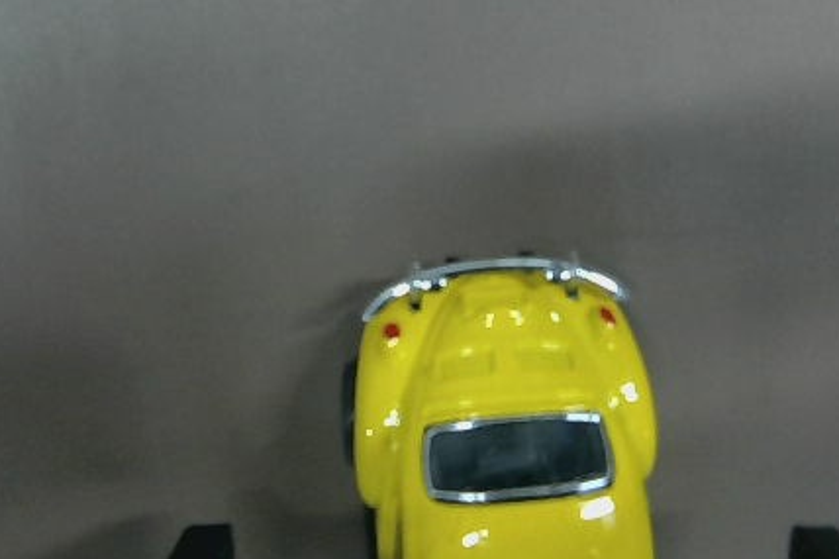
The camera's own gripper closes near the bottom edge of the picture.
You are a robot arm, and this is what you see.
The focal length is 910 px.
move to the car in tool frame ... 0.003 meters to the left; 0.034 meters up; 0.033 meters back
